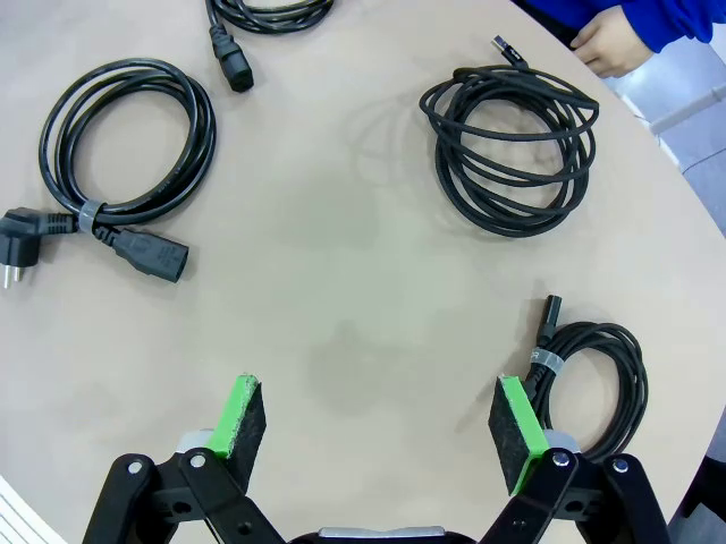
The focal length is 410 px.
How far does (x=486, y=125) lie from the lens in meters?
0.29

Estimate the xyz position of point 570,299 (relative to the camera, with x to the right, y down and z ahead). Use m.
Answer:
(0.157, 0.013, 0.283)

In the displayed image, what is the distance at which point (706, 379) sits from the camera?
30.8 centimetres

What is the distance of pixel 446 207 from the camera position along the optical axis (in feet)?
0.90

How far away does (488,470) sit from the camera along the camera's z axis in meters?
0.26

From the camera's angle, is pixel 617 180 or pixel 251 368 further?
pixel 617 180

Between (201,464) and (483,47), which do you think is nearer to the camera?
(201,464)

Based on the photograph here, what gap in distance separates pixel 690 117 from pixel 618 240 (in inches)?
75.95

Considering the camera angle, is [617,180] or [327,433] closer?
[327,433]

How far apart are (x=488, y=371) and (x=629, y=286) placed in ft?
0.51

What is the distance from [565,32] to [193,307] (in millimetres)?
610

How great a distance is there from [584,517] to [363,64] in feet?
0.99

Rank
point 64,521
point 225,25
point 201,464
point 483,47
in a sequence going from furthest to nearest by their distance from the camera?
point 483,47 > point 225,25 > point 64,521 > point 201,464

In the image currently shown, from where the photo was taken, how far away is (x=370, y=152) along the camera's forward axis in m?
0.27

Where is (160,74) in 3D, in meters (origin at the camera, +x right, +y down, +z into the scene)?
(-0.141, -0.146, 0.237)

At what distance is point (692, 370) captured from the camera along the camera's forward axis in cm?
30.4

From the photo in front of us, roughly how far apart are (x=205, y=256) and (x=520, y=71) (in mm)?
262

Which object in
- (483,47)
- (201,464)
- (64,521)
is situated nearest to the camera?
(201,464)

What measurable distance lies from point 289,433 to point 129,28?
0.33 m

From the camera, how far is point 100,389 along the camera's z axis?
0.22 metres

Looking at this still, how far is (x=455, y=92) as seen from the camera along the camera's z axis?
0.28 meters

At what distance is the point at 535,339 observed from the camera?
27.4 centimetres

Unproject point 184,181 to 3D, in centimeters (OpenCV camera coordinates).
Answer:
(-11.1, -6.2, 23.4)
